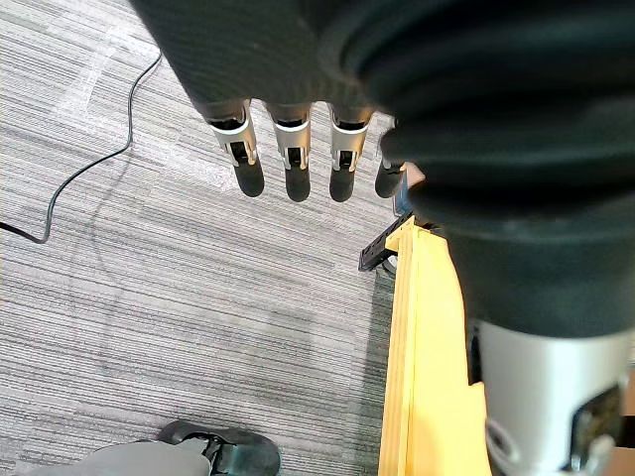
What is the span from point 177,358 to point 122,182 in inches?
14.02

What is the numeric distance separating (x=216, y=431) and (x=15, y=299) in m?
0.38

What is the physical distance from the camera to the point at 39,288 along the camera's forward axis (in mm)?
491

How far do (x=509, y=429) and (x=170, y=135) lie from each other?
75.0 cm

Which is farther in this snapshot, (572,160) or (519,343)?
(519,343)

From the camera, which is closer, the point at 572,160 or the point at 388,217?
the point at 572,160

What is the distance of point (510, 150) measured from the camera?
0.05 m

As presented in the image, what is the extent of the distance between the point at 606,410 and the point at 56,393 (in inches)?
24.84

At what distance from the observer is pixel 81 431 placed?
44.1 cm

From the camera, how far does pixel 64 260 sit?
517 millimetres

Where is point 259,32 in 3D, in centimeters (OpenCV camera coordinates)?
(-1.4, -4.4, 6.3)

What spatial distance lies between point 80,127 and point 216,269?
0.41m

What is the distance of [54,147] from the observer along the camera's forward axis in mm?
580

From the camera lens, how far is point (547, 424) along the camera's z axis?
0.207 ft

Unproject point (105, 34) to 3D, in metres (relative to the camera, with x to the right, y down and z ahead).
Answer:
(-0.514, -0.493, 0.704)

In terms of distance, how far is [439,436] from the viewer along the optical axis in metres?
0.36

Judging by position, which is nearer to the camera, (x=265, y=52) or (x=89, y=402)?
(x=265, y=52)

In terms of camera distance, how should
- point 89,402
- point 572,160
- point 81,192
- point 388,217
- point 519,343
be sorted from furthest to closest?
point 388,217 > point 81,192 > point 89,402 > point 519,343 > point 572,160

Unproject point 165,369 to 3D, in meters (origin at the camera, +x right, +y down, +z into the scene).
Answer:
(-0.262, 0.203, 0.493)

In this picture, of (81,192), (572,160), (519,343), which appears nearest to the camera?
(572,160)

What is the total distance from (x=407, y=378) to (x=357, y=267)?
0.31 m

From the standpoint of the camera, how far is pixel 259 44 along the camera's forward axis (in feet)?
0.21

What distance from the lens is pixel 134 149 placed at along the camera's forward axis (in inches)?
24.57
